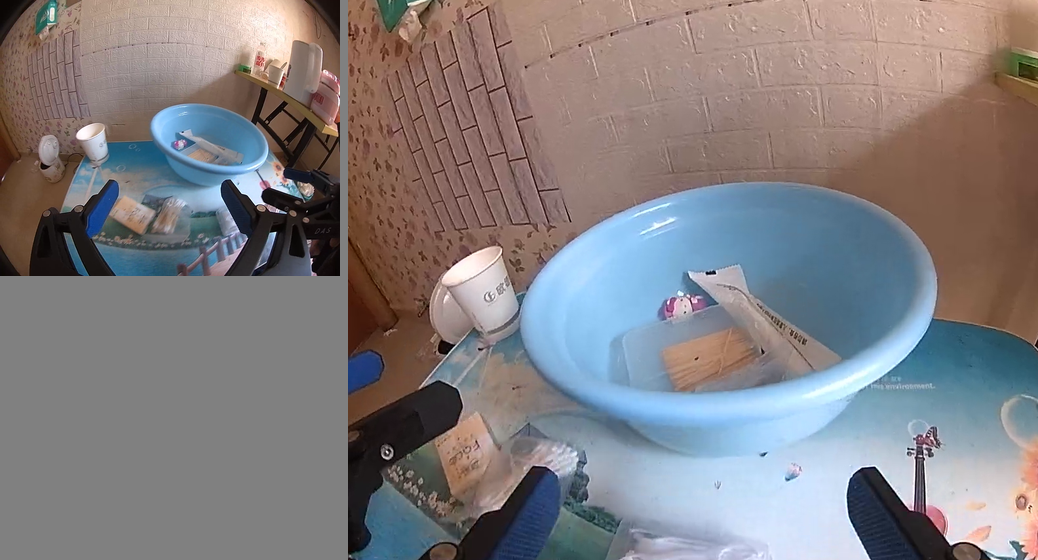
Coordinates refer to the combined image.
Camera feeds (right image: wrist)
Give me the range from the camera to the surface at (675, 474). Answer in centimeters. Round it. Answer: 23 centimeters
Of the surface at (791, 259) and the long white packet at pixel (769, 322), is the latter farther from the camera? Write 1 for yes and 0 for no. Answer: 0
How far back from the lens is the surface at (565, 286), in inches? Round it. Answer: 11 inches
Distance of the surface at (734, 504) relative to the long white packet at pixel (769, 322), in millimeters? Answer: 131 millimeters
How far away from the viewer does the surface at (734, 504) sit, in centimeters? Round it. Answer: 20 centimeters
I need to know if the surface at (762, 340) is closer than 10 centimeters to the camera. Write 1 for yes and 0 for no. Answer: 0
